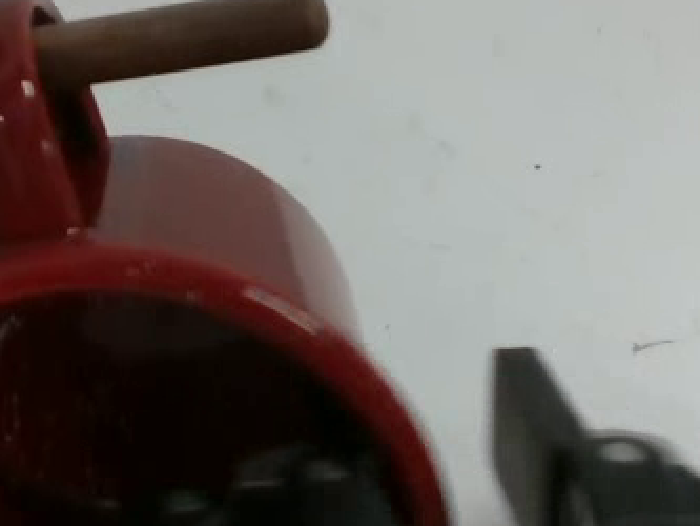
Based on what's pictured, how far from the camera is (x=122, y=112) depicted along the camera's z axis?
1.832 feet

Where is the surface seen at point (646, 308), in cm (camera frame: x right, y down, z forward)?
(13.4, 2.1, 59.7)

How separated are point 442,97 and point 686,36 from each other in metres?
0.172

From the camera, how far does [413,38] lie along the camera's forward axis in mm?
649

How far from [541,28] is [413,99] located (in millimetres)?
103

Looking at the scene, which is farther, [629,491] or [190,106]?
[190,106]

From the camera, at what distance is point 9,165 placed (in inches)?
7.04

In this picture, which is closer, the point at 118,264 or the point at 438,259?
the point at 118,264

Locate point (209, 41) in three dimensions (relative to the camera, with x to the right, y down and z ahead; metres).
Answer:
(-0.020, -0.032, 0.183)

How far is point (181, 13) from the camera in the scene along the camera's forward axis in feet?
0.604

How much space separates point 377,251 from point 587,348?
0.101 m

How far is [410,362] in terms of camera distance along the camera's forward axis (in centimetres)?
53.4

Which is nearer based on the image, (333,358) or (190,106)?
(333,358)

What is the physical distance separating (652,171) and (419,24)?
0.450 feet

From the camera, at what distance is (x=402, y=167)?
0.597 metres

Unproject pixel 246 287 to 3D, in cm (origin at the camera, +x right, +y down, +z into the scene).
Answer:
(-1.4, 0.3, 17.3)

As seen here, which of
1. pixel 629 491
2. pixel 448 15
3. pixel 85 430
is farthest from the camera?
pixel 448 15

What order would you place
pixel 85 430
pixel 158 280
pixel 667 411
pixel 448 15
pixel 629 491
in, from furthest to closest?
pixel 448 15 → pixel 667 411 → pixel 85 430 → pixel 158 280 → pixel 629 491

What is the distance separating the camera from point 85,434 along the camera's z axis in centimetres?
23.5

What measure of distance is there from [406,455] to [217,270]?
0.037 m

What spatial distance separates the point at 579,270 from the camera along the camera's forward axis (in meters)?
0.597

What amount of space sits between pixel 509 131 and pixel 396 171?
72 mm

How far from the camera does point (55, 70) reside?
0.186 meters
